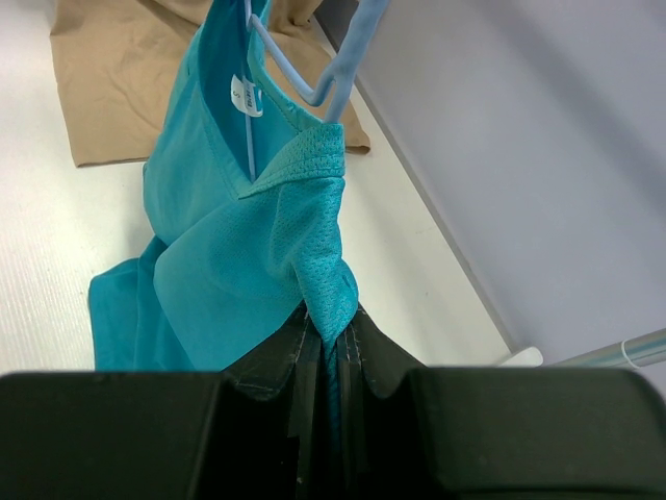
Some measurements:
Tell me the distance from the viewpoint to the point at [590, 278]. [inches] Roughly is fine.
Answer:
It's roughly 21 inches from the lens.
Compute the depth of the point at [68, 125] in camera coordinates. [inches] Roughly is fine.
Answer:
Somewhere near 19 inches.
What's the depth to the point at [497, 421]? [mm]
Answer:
Roughly 31 millimeters.
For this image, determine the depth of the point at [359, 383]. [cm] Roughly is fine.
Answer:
It's about 8 centimeters away.
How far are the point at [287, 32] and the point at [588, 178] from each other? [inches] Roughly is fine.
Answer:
21 inches or so.
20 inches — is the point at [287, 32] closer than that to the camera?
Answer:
no
